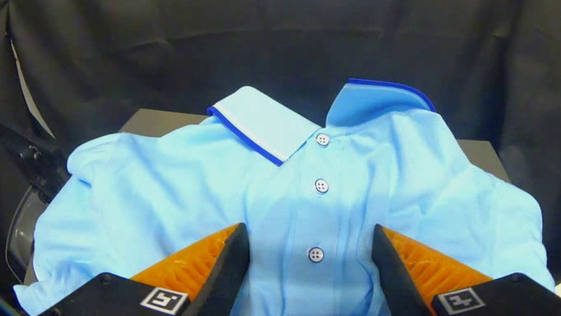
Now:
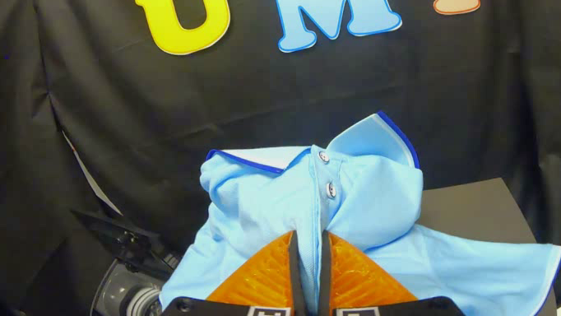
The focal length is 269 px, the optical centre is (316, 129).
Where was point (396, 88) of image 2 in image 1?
[370, 35]
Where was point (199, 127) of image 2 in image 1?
[148, 40]
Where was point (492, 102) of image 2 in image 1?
[465, 76]
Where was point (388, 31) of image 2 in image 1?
out of view
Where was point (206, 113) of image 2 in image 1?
[158, 30]
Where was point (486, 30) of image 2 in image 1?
[481, 6]
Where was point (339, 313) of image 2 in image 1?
on the gripper
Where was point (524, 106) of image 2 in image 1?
[497, 89]
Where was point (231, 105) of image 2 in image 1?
[186, 23]
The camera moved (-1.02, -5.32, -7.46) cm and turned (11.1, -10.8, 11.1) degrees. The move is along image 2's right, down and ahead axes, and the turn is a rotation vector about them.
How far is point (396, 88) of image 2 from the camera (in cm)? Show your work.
Same point in image 1: (370, 35)
Lens distortion: too large to triangulate
Depth ≈ 76.0 cm
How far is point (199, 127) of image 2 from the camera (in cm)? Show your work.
Same point in image 1: (148, 40)
Lens distortion: too large to triangulate
Depth ≈ 81.2 cm
